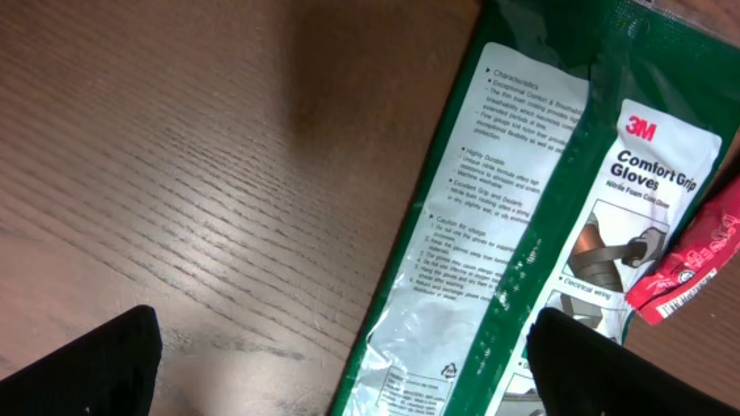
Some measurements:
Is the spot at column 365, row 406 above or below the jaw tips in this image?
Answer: Below.
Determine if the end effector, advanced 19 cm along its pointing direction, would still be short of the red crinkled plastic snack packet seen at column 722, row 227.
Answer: No.
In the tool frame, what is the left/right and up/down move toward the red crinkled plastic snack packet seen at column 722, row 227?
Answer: Right by 18.2 cm / down by 3.7 cm.
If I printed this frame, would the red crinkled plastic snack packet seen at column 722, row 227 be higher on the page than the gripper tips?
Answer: Yes.
